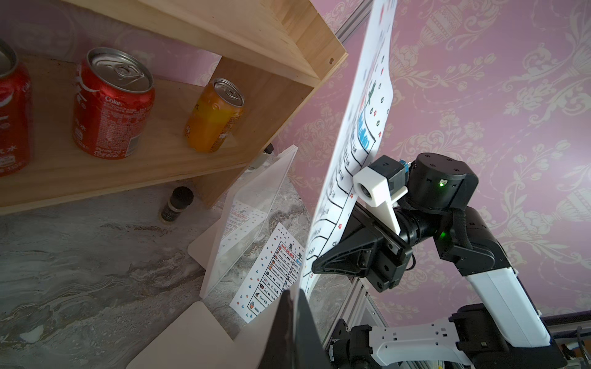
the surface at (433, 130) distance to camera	63.9 cm
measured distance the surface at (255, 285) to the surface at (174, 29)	54.2 cm
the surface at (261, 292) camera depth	55.4 cm
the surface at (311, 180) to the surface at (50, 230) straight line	74.1 cm
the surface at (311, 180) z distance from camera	90.1 cm
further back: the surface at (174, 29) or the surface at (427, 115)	The surface at (427, 115)
